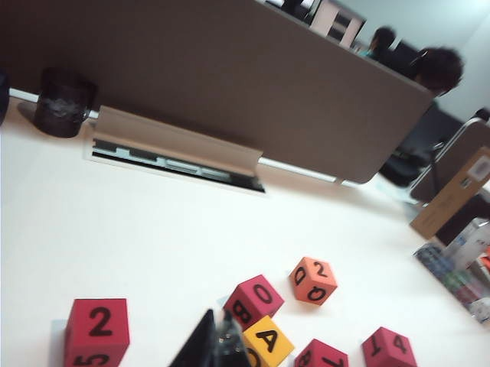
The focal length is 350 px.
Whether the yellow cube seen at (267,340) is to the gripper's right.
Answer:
Yep
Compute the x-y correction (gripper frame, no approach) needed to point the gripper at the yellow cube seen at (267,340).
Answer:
2.6 cm right, 28.0 cm down
